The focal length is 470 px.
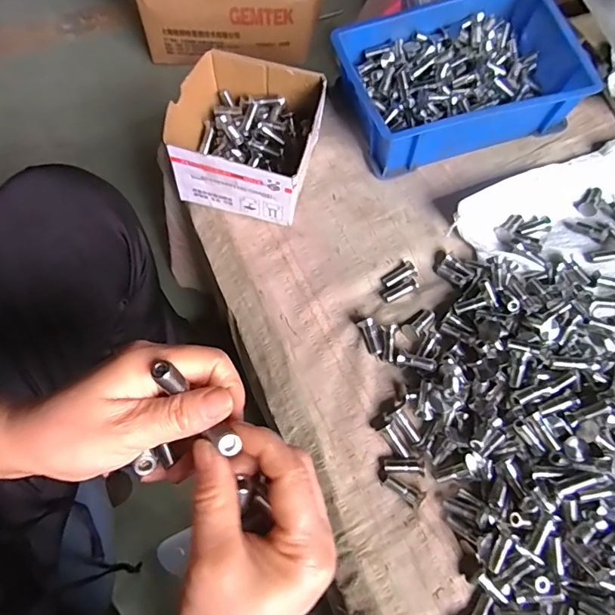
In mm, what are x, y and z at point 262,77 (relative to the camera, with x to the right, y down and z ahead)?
(-50, -255, 520)

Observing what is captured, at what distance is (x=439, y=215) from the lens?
531 mm

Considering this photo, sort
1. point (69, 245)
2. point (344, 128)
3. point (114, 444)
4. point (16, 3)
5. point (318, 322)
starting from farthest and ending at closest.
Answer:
1. point (16, 3)
2. point (344, 128)
3. point (318, 322)
4. point (69, 245)
5. point (114, 444)

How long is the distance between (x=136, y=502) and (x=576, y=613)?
55.8cm

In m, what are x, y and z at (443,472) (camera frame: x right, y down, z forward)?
(0.118, 0.143, 0.407)

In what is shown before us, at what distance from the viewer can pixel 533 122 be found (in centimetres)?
53.8

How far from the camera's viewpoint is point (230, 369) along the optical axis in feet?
0.832

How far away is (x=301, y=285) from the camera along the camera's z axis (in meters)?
0.487

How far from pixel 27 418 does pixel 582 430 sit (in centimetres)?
42.8

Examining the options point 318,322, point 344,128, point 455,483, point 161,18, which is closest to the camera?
point 455,483

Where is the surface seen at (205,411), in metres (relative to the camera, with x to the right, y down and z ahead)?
(-0.051, 0.052, 0.234)

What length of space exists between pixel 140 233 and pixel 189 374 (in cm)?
23.5

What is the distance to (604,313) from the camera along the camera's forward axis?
0.477m

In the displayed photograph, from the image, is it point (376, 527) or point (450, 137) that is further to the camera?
point (450, 137)

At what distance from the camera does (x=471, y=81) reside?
54.8cm

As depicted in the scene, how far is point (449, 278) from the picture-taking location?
49.7cm

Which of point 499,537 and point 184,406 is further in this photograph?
point 499,537

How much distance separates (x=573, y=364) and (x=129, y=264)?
40.9 cm

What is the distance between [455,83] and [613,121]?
22.7 cm

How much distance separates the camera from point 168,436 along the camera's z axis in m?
0.232

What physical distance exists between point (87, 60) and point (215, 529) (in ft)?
3.923

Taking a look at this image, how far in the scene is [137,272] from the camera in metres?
0.429

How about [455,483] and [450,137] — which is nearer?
[455,483]
